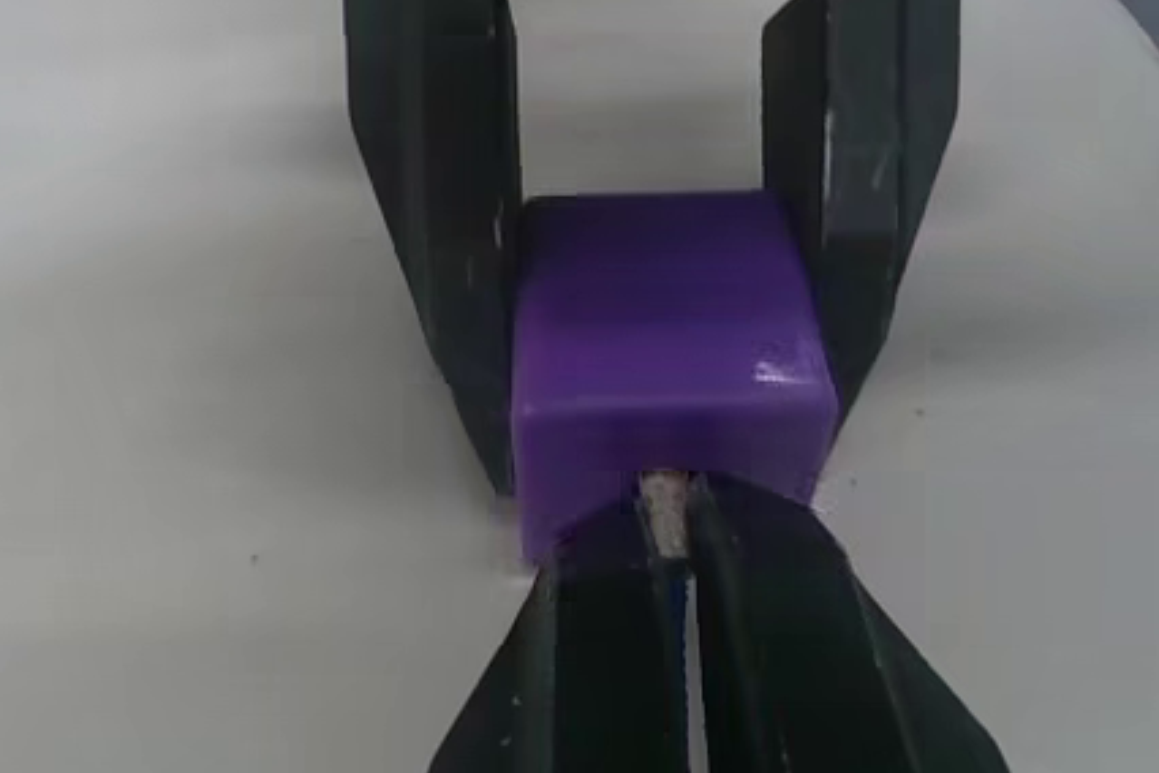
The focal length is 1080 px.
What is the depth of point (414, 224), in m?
0.10
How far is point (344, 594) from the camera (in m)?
0.12
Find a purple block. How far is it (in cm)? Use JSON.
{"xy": [670, 352], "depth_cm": 9.9}
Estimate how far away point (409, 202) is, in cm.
10.5
